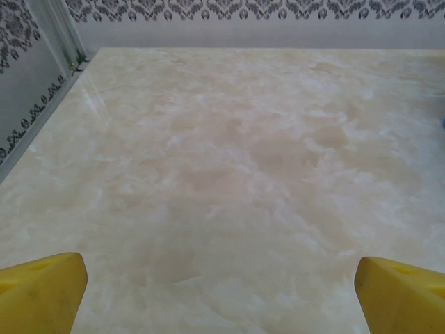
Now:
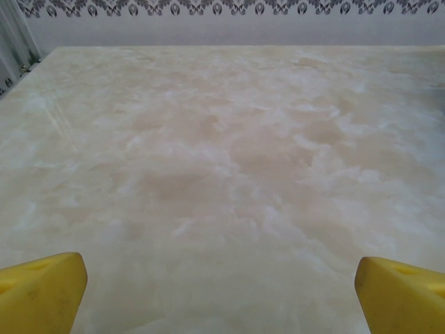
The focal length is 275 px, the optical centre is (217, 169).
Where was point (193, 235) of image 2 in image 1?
[221, 219]
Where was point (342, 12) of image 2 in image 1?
[360, 17]
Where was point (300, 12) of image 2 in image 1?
[320, 18]
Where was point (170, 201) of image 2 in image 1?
[202, 192]
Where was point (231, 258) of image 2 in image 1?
[249, 237]
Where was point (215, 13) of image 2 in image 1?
[242, 18]
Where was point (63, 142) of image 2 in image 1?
[116, 140]
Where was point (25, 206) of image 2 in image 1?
[94, 191]
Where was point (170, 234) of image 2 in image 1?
[203, 217]
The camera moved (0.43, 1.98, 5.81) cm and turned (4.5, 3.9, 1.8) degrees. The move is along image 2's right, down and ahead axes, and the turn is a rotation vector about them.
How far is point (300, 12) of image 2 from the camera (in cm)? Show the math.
In image 1: (320, 18)
Lens distortion: small
Without the rotation = (320, 18) rotated by (-4.5, -3.9, -1.8) degrees = (292, 45)
Parallax in y = 45 − 12 = 33 px
Pixels from centre = 45 − 169 = -124 px
Depth = (focal length × move down − pixels from centre × move ahead) ÷ parallax = (275 × 1.98 − (-124) × 5.81) ÷ 33 = (544.5 − (-720.44)) ÷ 33 = 1264.94 ÷ 33 = 38.3 cm
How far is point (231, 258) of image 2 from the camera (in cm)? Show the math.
In image 1: (249, 237)
Lens distortion: small
Without the rotation = (249, 237) rotated by (-4.5, -3.9, -1.8) degrees = (233, 259)
Parallax in x = 233 − 231 = 2 px, too small to triangulate
Depth by eye ≈ 17.5 cm
